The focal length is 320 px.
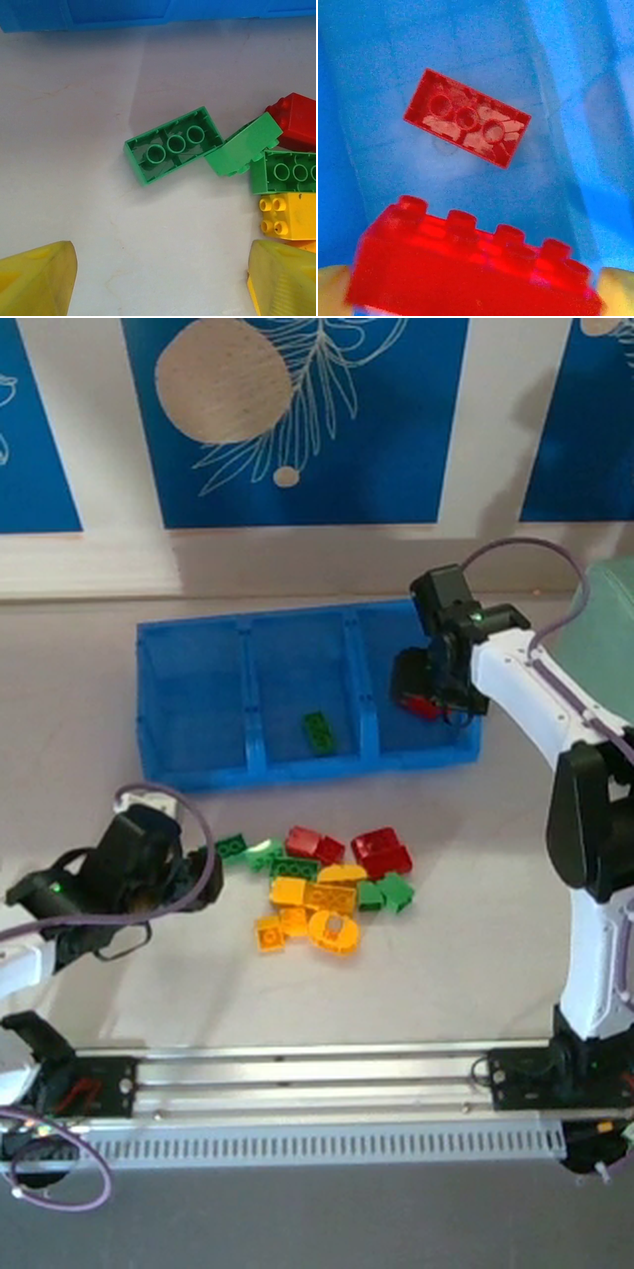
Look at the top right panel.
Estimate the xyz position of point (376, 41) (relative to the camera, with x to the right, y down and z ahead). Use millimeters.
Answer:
(-63, -74, 200)

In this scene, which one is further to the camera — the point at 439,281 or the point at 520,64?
the point at 520,64

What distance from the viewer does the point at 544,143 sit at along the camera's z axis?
19.0 cm

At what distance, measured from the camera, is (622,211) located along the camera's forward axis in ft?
0.35

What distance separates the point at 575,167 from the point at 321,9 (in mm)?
185

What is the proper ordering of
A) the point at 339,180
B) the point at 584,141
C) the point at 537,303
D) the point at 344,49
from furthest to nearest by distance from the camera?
the point at 344,49
the point at 339,180
the point at 584,141
the point at 537,303

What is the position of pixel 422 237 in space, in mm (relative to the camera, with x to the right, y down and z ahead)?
(-14, 21, 81)

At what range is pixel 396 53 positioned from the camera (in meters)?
0.20

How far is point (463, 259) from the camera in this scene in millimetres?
78

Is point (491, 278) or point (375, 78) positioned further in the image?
point (375, 78)

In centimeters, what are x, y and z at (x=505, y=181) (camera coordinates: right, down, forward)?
(1.8, 1.4, 19.2)

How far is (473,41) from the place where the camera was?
0.19 meters

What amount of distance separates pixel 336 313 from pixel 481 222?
0.12m

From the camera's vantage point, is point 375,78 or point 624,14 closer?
point 624,14

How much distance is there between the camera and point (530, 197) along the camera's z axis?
0.625ft

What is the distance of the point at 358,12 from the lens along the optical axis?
0.20 metres

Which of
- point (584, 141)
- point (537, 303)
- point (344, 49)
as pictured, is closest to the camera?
point (537, 303)

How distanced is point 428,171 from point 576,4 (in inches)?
4.95

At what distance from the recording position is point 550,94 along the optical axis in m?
0.18

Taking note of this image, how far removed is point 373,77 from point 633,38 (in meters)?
0.16

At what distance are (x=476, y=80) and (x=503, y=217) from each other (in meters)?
0.09

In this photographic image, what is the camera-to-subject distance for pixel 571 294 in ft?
0.25

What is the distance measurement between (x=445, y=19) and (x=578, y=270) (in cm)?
16.8
